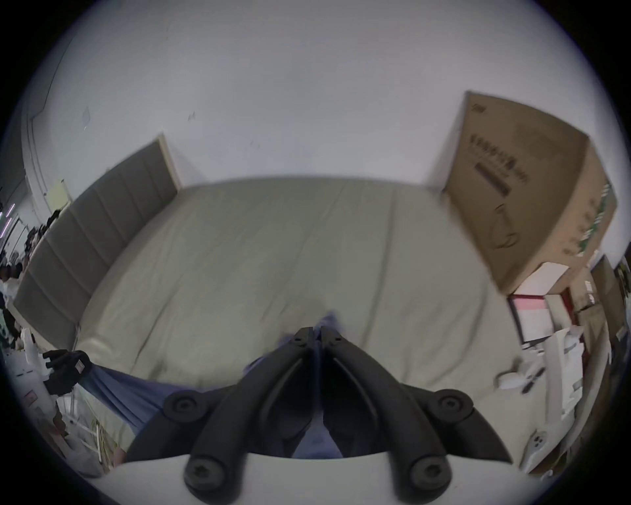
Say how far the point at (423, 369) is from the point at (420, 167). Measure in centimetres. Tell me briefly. Around 79.1 centimetres, point to point.
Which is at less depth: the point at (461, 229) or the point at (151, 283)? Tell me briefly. It's the point at (151, 283).
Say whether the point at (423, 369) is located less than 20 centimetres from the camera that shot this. no
